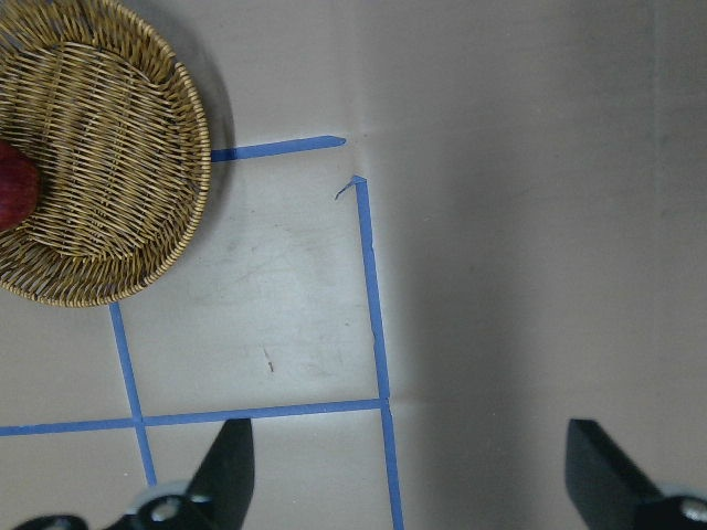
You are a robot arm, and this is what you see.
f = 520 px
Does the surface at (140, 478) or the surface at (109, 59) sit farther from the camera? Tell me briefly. The surface at (140, 478).
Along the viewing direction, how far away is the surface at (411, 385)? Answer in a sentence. That's 46.4 centimetres.
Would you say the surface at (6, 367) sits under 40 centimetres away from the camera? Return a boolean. false
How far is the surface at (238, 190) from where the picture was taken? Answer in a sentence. The depth is 43.6 centimetres.
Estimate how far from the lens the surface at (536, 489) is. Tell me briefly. About 47.9 centimetres from the camera.
